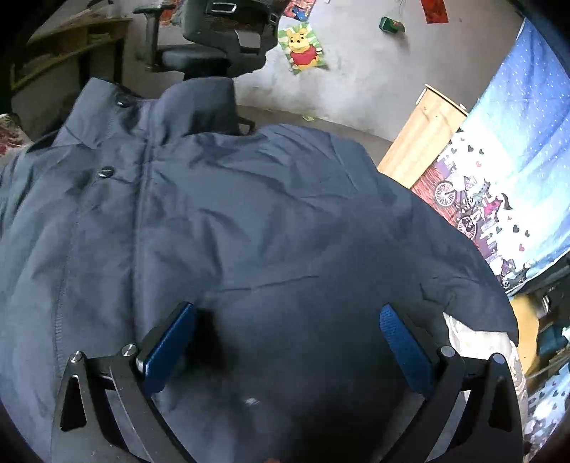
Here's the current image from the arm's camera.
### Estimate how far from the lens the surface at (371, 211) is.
20.6 centimetres

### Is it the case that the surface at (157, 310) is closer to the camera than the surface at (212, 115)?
Yes

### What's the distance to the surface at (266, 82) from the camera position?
121.3 centimetres

